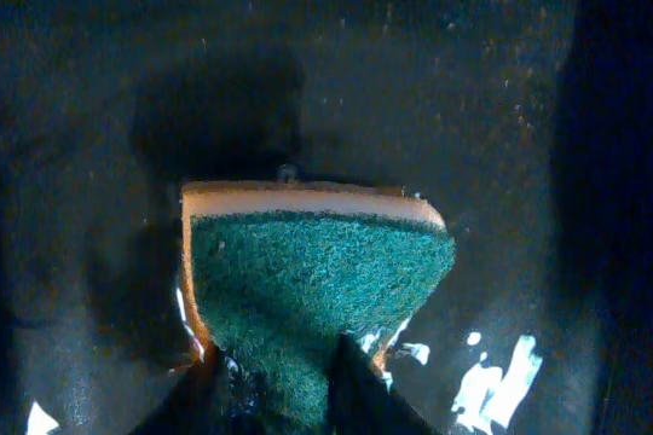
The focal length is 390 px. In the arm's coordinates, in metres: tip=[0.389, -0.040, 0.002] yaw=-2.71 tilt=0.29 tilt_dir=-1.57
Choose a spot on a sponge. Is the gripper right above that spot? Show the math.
Sponge: at (310, 272)
Going straight down, the gripper lands at: (283, 357)
Offset right in the image ≈ 0.004 m
Offset up in the image ≈ 0.026 m
Image right, in the arm's axes = (cos(yaw), sin(yaw)) = (cos(-2.71), sin(-2.71)) = (-0.908, -0.418)
Image up, in the arm's axes = (-sin(yaw), cos(yaw)) = (0.418, -0.908)
Move = offset right × image right + offset up × image up = 0.004 × (-0.908, -0.418) + 0.026 × (0.418, -0.908) = (0.007, -0.025) m
Target = tip + move = (0.389, -0.040) + (0.007, -0.025) = (0.396, -0.065) m
Length of the move = √(0.007² + (-0.025)²) = 0.026 m
Lined up (within 0.02 m)? 0.026 ≥ 0.02, so no
